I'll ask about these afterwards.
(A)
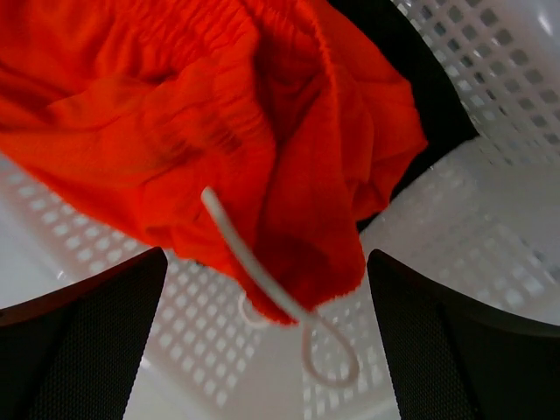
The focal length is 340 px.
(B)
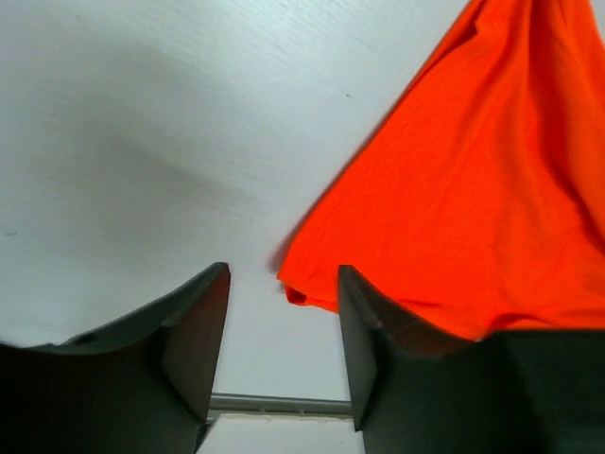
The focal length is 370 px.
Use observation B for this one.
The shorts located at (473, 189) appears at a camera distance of 296 mm.
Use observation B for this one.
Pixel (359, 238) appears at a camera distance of 284 mm.
